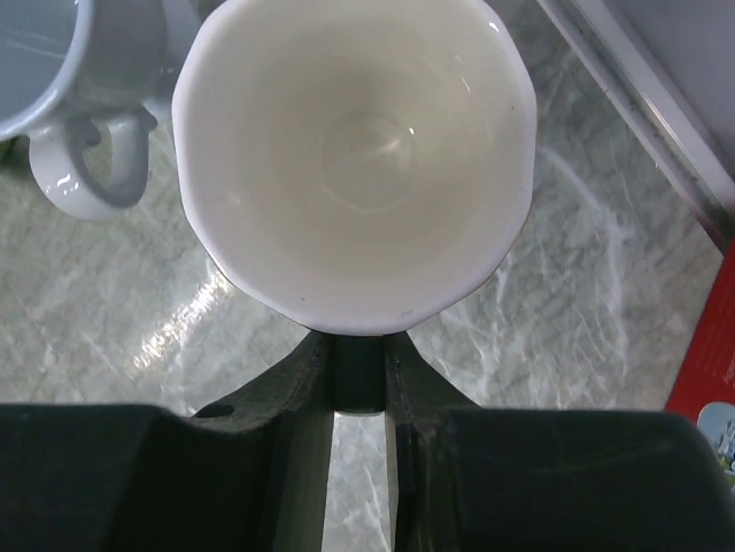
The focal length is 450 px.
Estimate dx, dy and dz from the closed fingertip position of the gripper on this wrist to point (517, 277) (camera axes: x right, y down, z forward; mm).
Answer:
(74, -17, 71)

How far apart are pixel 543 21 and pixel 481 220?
0.139m

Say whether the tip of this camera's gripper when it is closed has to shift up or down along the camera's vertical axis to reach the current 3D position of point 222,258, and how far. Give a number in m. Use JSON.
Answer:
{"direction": "up", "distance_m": 0.022}

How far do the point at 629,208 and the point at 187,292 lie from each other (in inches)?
8.67

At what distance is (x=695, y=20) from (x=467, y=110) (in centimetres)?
15.7

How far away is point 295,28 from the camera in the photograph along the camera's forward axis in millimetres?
98

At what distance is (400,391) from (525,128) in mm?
61

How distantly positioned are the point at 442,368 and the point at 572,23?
0.171 meters

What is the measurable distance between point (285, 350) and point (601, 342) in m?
0.161

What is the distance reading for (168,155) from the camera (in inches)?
8.44

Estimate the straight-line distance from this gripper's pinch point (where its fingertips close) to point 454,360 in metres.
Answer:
0.098

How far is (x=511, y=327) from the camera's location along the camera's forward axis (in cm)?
22.7

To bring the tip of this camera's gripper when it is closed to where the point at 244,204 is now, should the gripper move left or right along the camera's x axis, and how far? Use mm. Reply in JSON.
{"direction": "left", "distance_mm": 27}

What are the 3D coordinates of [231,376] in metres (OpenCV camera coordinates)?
(-0.077, 0.055, 0.241)

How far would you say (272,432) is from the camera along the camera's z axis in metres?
0.058

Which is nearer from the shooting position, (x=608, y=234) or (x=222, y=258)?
(x=222, y=258)

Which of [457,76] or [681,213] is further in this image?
[681,213]

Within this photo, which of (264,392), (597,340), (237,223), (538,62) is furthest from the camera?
(597,340)

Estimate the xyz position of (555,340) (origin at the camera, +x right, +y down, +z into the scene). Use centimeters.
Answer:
(9.1, 3.4, 22.7)

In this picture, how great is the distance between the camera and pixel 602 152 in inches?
8.07

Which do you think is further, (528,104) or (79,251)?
(79,251)

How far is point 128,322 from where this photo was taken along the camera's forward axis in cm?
23.7

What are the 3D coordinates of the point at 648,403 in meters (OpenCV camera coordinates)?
(0.142, 0.067, 0.233)

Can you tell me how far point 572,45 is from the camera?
0.196 metres

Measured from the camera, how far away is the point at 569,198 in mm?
210

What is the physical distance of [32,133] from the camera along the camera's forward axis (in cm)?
12.7

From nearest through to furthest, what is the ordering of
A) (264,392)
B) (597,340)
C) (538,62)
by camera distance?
(264,392) < (538,62) < (597,340)
